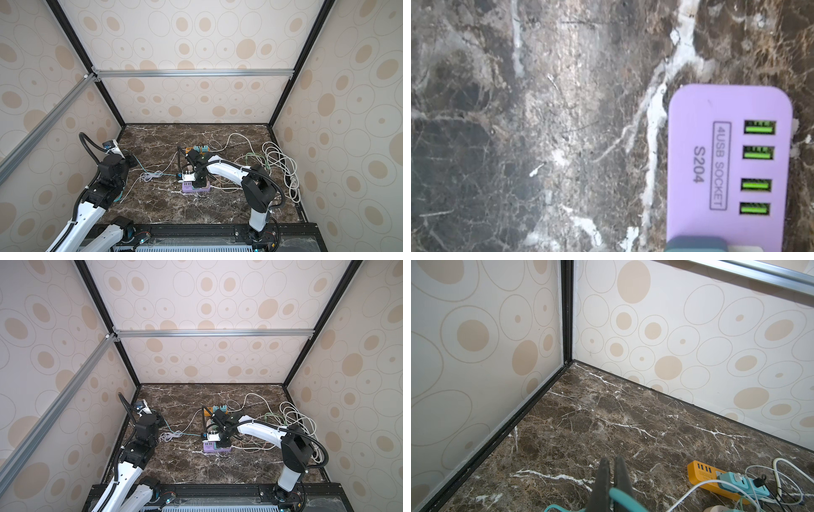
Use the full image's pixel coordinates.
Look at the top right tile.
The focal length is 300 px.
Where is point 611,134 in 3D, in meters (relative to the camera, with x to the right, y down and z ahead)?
(0.001, 0.004, 0.155)

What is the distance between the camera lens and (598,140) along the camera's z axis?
0.516 ft

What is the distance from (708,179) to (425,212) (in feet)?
0.499

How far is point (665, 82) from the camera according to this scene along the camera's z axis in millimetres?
146

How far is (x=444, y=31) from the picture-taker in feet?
0.575

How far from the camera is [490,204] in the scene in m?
0.176

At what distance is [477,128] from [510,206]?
40 mm

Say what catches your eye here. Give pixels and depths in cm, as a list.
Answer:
- lilac USB power strip (702, 168): 11.4 cm

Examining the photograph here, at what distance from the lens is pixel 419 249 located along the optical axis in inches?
7.43

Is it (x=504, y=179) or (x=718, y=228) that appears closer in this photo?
(x=718, y=228)

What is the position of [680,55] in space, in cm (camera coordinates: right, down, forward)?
(3.3, -3.1, 14.3)

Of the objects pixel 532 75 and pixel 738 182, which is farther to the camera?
pixel 532 75

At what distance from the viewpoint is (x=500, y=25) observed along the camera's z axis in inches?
6.59

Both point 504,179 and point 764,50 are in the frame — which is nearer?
point 764,50

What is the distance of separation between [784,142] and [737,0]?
2.66 inches

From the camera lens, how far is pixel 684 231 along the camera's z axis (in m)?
0.117

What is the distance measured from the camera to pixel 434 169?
0.183 metres

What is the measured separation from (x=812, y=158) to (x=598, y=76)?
0.366ft
